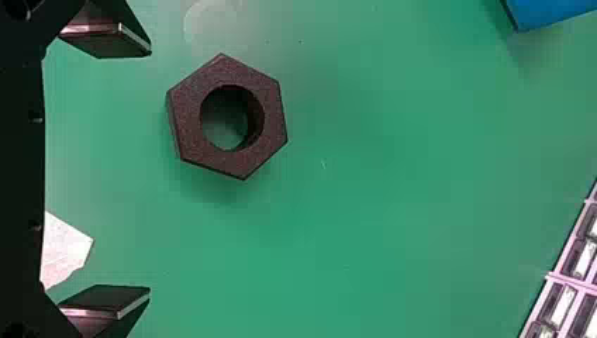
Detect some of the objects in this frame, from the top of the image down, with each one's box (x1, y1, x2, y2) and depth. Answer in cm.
black hexagonal nut: [168, 54, 289, 180]; 24.8 cm
white paper piece: [41, 213, 93, 290]; 24.3 cm
white paper piece: [551, 286, 577, 328]; 48.9 cm

